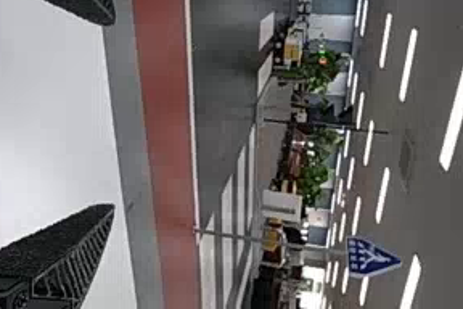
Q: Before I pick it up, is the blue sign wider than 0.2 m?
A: yep
